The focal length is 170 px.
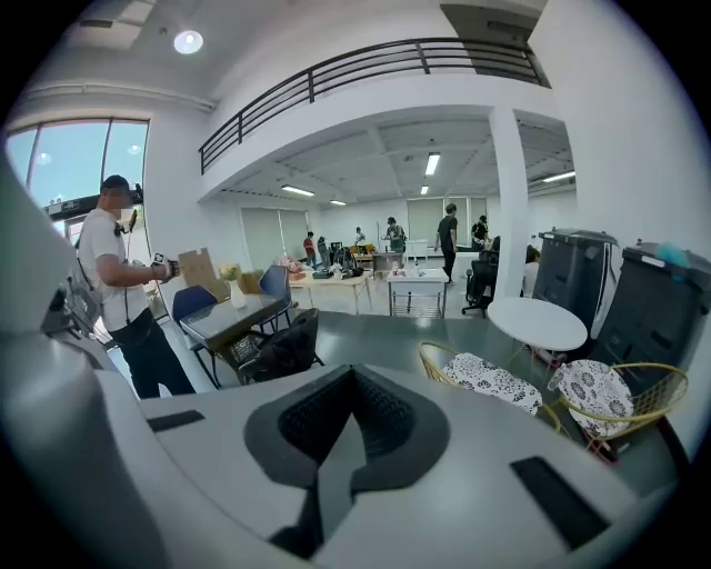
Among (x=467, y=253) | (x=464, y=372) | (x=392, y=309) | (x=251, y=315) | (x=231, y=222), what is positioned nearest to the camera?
(x=464, y=372)

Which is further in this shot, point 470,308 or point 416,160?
point 416,160

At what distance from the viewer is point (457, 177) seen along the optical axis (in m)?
4.102

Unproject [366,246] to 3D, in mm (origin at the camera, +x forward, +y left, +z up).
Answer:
(6280, -432, 1426)

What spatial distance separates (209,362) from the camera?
135.4cm

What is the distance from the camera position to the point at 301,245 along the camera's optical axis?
6.179 meters

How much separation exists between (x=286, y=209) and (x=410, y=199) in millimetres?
4641

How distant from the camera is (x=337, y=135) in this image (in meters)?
2.090

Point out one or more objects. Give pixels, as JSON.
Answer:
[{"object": "tall window", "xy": [56, 167]}]

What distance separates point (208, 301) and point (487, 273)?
3.261 metres

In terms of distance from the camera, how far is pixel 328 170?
3477 mm

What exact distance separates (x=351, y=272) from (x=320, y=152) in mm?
2336

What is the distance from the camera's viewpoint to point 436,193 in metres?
5.608

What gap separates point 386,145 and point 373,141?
464 mm

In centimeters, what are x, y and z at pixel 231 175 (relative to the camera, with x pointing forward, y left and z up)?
(222.9, 213.3, 188.7)

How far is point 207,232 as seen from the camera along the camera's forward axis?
313.4cm

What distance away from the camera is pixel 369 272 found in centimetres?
259.3

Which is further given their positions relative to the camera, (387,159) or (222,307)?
(387,159)
